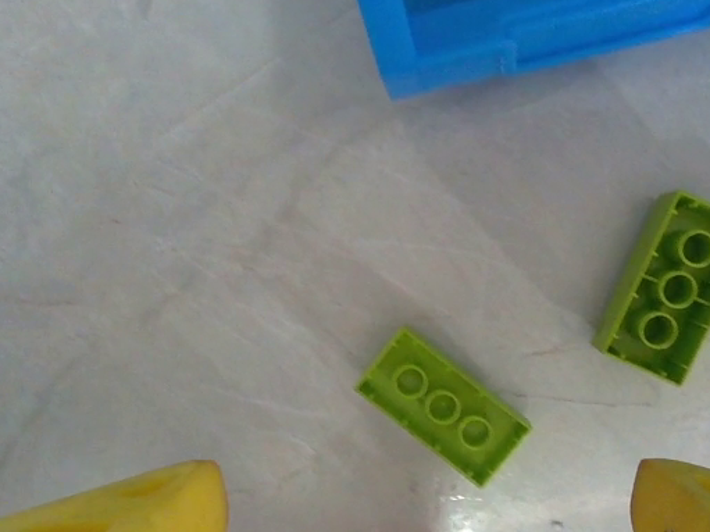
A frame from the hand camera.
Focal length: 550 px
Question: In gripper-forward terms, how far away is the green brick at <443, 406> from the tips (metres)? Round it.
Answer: 0.10

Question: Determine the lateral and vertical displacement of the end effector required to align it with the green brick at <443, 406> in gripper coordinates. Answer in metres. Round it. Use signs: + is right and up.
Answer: (0.01, -0.06)

